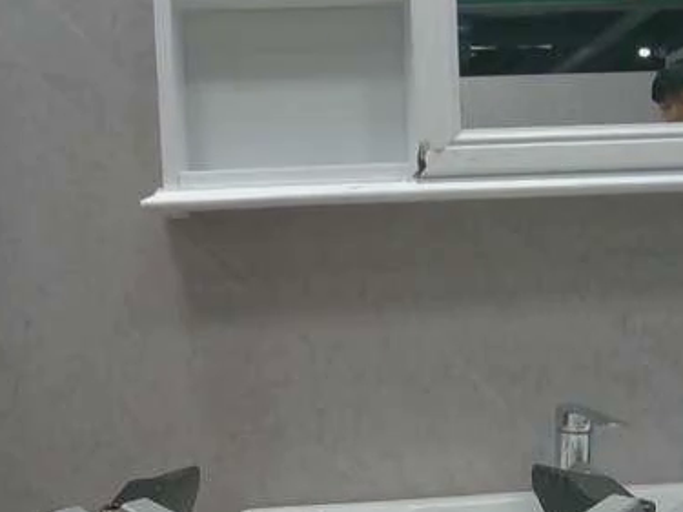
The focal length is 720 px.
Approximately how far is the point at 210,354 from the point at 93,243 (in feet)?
0.582

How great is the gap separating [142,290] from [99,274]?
51 millimetres

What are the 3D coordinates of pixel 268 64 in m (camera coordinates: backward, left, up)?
(-0.806, 0.081, 0.209)

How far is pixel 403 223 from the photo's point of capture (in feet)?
2.672

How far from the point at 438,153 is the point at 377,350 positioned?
0.229 meters

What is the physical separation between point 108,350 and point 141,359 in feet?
0.123

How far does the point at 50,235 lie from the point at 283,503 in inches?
15.60

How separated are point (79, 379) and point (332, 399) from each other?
0.284m

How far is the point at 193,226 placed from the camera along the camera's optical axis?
79.8cm

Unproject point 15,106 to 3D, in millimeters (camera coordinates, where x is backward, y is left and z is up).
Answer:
(-779, 353, 161)

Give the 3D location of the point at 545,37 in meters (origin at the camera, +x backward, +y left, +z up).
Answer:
(-0.783, -0.216, 0.231)

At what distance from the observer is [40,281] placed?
781 millimetres

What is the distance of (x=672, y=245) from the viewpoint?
827 millimetres

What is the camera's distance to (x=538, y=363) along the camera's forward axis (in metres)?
0.818

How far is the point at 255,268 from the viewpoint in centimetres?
80.2

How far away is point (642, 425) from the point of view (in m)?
0.822

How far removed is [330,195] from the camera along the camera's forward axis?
0.727 metres

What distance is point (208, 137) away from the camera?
2.609 ft
